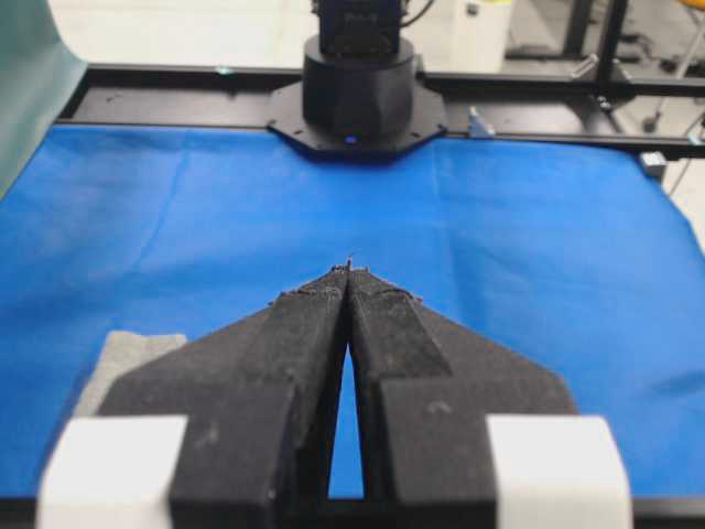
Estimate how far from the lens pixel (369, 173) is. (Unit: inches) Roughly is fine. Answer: About 28 inches.
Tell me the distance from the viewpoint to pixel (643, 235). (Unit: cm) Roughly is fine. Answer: About 62 centimeters.
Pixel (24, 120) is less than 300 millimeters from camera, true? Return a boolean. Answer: False
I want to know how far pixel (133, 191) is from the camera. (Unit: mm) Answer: About 666 millimeters.
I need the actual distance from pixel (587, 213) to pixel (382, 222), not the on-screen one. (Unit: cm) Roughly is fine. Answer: About 19 centimeters.
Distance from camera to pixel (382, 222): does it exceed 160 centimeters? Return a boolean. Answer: False
